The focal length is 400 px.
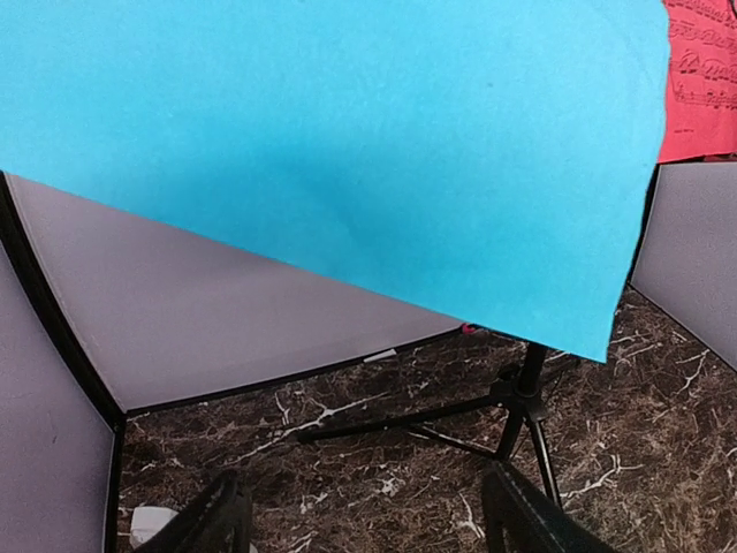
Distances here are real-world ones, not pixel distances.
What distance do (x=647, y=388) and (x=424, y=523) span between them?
17.87 inches

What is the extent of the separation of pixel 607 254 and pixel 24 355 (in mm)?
636

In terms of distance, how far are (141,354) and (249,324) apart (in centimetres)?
19.7

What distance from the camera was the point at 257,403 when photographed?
0.62m

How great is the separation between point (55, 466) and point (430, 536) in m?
0.52

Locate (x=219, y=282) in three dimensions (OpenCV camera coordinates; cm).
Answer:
(-20.7, 0.7, 56.4)

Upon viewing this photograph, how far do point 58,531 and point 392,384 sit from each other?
56.4 centimetres

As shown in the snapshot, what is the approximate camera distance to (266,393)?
638mm

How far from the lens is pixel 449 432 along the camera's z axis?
543mm

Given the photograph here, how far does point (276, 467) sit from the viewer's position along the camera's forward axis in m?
0.51

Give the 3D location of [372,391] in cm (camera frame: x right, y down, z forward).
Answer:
(2.3, 18.4, 62.9)

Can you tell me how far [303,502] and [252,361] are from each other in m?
0.27

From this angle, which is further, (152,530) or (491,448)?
(491,448)

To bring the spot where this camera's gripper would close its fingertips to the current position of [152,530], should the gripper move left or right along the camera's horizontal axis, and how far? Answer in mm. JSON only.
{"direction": "left", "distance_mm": 172}

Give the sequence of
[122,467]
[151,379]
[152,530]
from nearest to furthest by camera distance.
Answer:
[152,530] → [122,467] → [151,379]

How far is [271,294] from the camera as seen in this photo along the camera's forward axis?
0.60 metres

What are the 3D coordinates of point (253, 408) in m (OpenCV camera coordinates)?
(-0.171, 0.213, 0.609)

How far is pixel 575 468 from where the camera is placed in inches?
17.93

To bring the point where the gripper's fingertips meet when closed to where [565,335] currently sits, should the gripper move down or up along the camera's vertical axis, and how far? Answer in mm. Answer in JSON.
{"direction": "up", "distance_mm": 37}

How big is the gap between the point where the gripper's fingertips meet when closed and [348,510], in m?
0.43

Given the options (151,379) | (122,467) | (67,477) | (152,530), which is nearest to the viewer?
(152,530)

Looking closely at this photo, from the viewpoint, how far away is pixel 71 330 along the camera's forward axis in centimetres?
52.3

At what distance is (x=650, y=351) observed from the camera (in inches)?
24.22

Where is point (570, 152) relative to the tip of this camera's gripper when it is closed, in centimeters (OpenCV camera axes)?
(5.5, -8.8, 0.1)

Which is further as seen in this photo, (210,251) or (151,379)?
(151,379)

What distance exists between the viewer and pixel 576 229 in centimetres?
9.9

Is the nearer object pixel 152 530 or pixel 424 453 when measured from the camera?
pixel 152 530
